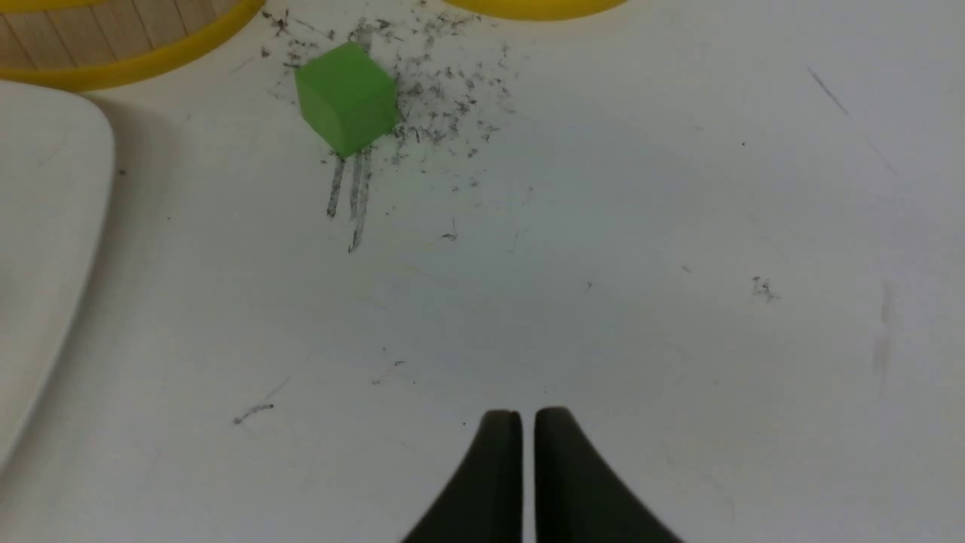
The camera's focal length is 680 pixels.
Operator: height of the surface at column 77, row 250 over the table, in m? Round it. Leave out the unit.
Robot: 0.02
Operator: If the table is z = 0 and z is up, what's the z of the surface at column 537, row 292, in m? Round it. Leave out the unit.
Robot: 0.00
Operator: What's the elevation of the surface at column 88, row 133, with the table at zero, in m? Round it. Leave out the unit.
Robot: 0.02
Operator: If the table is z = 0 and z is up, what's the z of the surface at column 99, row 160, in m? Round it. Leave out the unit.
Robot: 0.02
